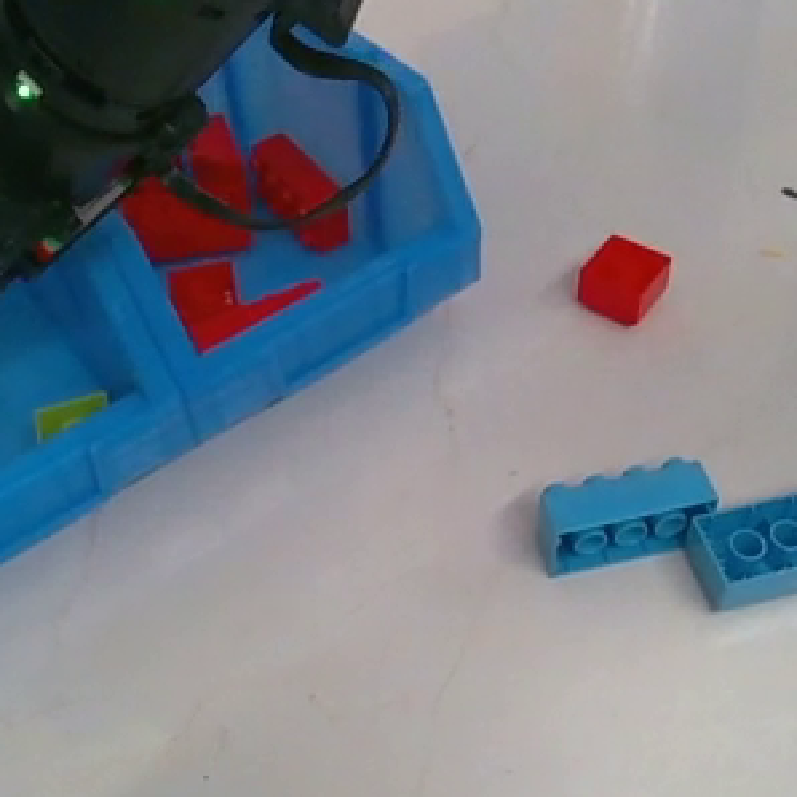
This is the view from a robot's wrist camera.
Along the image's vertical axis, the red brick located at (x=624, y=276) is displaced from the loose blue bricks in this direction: up.
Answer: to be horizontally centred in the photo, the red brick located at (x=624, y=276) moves left.
